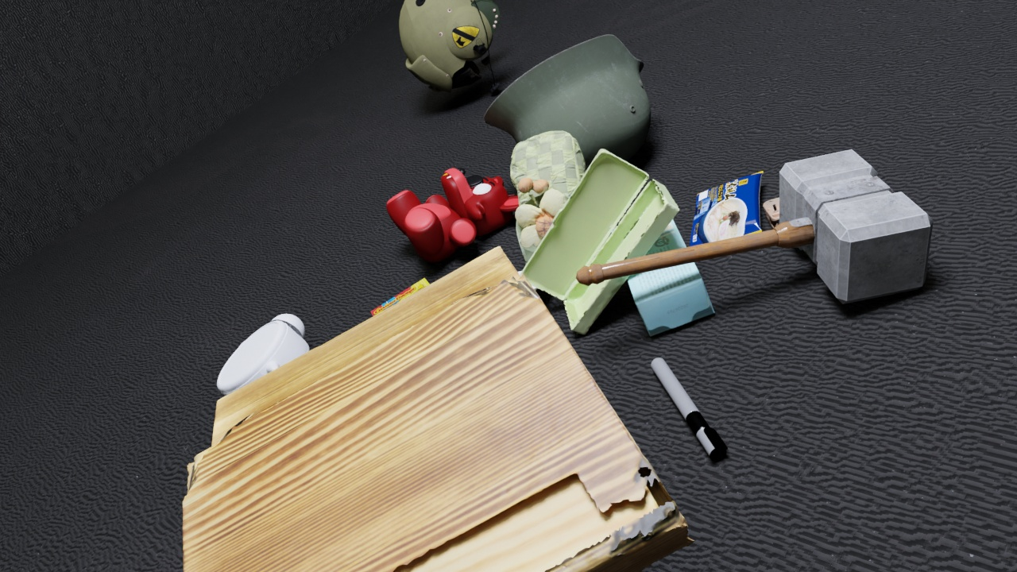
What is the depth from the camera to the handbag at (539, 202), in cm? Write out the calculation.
Opposite edges: (517, 142), (529, 259)
Physical size across the line of sight ≈ 15.5 cm
Size in the image = √((529 - 517)² + (259 - 142)²) = 118 px
Focal length ≈ 730 px
Distance = focal length · physical size / size in the image = 730 · 15.5 / 118 = 95.9 cm
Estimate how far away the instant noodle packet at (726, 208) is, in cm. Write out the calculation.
Opposite edges: (761, 172), (690, 245)
Physical size across the line of sight ≈ 12.4 cm
Size in the image = √((761 - 690)² + (245 - 172)²) = 102 px
Distance = focal length · physical size / size in the image = 730 · 12.4 / 102 = 88.7 cm
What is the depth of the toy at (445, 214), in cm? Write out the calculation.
Opposite edges: (402, 232), (502, 178)
Physical size across the line of sight ≈ 17.5 cm
Size in the image = √((502 - 402)² + (232 - 178)²) = 114 px
Distance = focal length · physical size / size in the image = 730 · 17.5 / 114 = 112.1 cm
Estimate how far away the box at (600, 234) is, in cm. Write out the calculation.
Opposite edges: (645, 172), (552, 295)
Physical size across the line of sight ≈ 17.4 cm
Size in the image = √((645 - 552)² + (295 - 172)²) = 154 px
Distance = focal length · physical size / size in the image = 730 · 17.4 / 154 = 82.5 cm
